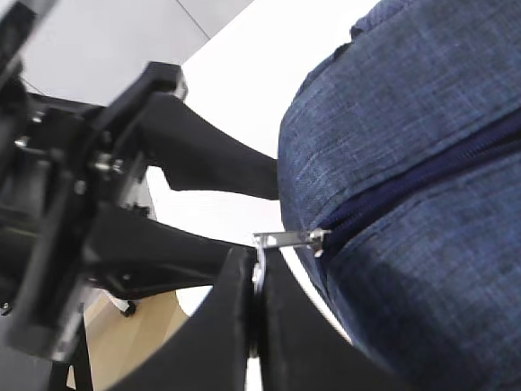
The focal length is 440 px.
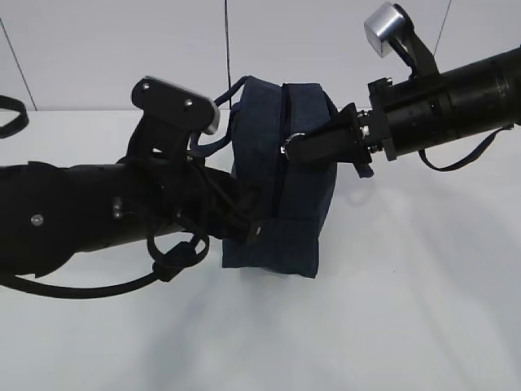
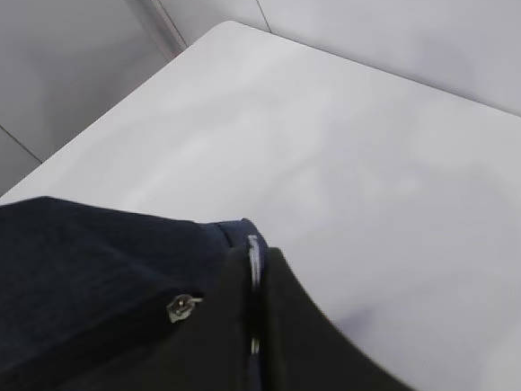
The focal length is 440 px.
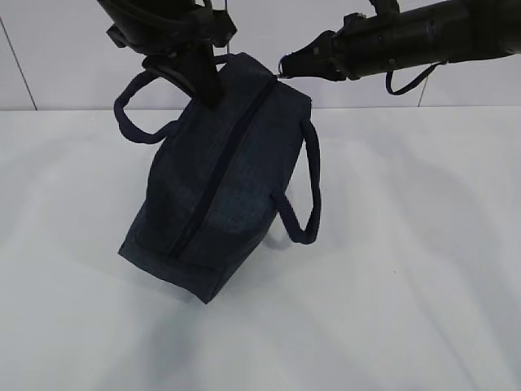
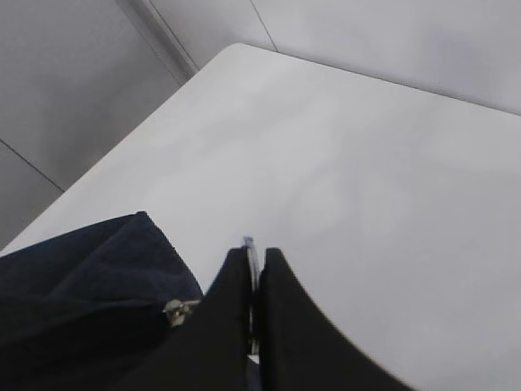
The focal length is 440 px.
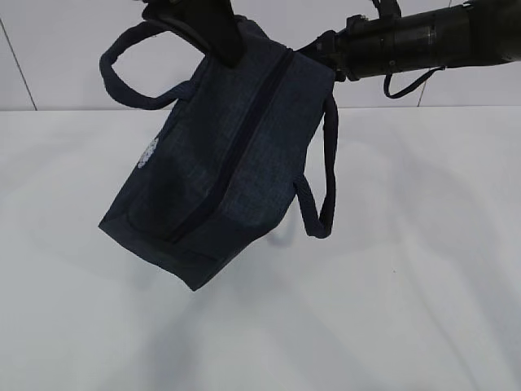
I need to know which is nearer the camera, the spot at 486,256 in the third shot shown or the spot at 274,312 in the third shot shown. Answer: spot at 274,312 in the third shot shown
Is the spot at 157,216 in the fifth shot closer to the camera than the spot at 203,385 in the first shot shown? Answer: no
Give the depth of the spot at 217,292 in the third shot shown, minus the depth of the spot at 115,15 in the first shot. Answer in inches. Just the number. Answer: -37.5
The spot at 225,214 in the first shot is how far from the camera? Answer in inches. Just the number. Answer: 19.1
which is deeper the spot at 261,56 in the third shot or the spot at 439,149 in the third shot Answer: spot at 261,56 in the third shot
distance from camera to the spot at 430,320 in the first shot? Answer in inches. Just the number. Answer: 4.2
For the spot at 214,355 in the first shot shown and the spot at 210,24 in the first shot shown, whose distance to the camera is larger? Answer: spot at 210,24 in the first shot shown
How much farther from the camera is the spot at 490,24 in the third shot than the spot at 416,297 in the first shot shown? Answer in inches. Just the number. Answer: 9.2
